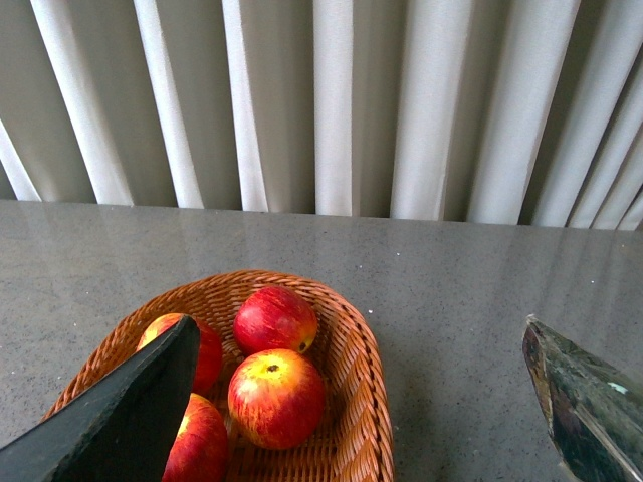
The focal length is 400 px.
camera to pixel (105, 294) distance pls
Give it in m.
0.511 m
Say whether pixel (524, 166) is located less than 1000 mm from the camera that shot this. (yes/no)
yes
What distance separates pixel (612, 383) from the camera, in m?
0.073 m
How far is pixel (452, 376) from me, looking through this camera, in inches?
15.6 in
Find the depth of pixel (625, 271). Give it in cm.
55.2 cm
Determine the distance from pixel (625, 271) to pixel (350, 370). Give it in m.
0.459 m
